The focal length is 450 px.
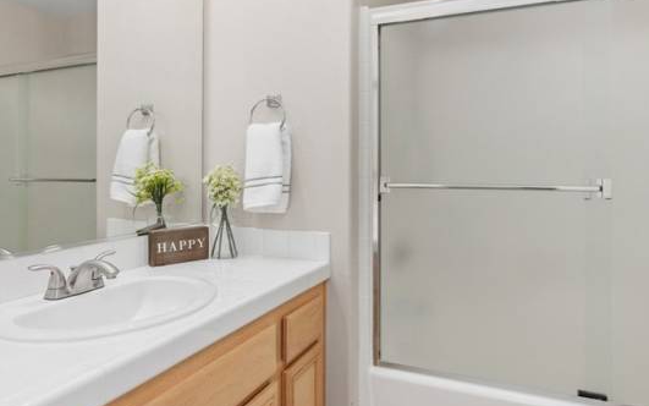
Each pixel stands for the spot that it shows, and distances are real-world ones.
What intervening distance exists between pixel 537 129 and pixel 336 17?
0.84 metres

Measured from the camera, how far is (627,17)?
59.8 inches

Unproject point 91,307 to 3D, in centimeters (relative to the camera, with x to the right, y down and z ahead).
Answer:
(-62, 27, 122)

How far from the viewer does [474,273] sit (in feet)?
5.91

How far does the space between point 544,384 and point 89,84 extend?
1841 millimetres

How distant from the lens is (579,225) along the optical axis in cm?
162

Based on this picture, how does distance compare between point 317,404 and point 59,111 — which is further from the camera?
point 317,404

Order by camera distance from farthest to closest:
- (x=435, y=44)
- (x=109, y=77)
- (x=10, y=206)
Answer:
(x=435, y=44), (x=109, y=77), (x=10, y=206)

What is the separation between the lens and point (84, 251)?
1388 millimetres

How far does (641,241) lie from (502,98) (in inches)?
29.4

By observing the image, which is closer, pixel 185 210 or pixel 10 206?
pixel 10 206

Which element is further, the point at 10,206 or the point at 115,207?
the point at 115,207

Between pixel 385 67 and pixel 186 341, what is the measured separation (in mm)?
1251

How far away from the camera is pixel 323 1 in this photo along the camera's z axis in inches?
64.0

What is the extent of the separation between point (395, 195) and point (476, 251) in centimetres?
39

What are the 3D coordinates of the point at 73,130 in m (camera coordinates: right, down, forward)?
(-0.76, -0.22, 1.38)

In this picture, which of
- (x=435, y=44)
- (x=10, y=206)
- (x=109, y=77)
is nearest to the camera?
(x=10, y=206)

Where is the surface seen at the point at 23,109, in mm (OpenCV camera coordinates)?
(-809, -254, 1218)

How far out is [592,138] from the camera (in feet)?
5.13

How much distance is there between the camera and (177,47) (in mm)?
1708

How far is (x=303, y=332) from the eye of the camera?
1.49 m

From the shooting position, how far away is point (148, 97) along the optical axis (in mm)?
1607

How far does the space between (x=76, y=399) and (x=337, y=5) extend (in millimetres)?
1417
